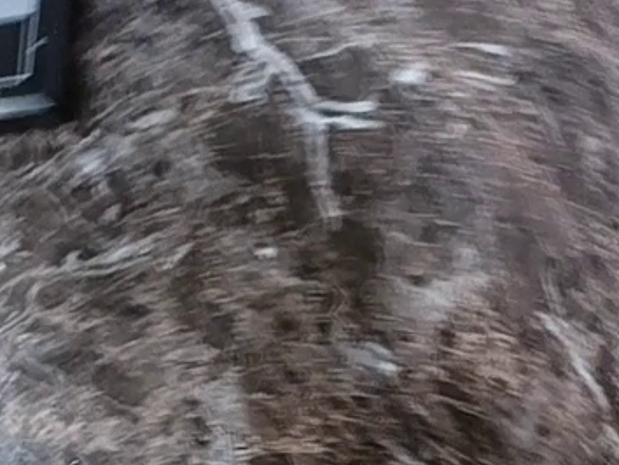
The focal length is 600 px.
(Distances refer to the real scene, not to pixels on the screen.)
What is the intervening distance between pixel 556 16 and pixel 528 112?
2.56 inches

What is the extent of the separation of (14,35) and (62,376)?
0.138 m

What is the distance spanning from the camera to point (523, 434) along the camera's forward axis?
207 millimetres

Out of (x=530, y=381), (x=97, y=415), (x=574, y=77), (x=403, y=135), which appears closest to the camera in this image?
(x=97, y=415)

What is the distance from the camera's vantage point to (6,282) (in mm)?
203

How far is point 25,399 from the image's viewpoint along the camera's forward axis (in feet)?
0.627

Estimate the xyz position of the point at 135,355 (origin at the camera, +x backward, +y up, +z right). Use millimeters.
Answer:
(-201, -43, -61)

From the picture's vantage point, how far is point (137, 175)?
0.222 metres

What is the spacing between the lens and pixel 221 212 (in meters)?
0.221

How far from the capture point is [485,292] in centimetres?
22.3

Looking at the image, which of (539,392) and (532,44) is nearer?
(539,392)

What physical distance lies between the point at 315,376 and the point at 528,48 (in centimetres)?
18.0

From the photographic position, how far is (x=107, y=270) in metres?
0.209

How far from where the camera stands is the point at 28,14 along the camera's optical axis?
220mm

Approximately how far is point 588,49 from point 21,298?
27.8 cm

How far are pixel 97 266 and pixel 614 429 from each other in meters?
0.211

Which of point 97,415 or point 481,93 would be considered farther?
point 481,93

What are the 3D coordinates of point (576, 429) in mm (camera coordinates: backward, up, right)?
(-210, -76, 105)

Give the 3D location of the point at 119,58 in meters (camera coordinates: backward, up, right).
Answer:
(-0.237, 0.074, -0.079)

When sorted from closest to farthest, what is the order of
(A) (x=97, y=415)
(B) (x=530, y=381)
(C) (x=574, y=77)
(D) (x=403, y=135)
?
1. (A) (x=97, y=415)
2. (B) (x=530, y=381)
3. (D) (x=403, y=135)
4. (C) (x=574, y=77)

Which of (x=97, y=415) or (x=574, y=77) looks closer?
(x=97, y=415)

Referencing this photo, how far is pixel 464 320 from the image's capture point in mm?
218

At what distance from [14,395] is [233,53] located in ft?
0.529
